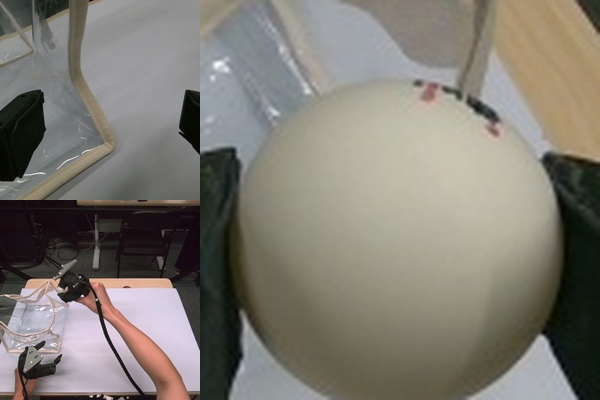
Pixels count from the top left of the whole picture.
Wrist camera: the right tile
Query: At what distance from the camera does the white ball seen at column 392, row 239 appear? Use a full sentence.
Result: Relative to the camera, the white ball seen at column 392, row 239 sits at a depth of 8.0 centimeters.
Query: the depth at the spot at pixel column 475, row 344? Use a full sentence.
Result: In camera coordinates, the spot at pixel column 475, row 344 has a depth of 8.3 centimeters.
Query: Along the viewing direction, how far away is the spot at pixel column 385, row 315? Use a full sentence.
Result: The range from the camera to the spot at pixel column 385, row 315 is 8.0 centimeters.
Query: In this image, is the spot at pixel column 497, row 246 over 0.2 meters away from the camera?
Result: no
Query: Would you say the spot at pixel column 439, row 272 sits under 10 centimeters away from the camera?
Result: yes
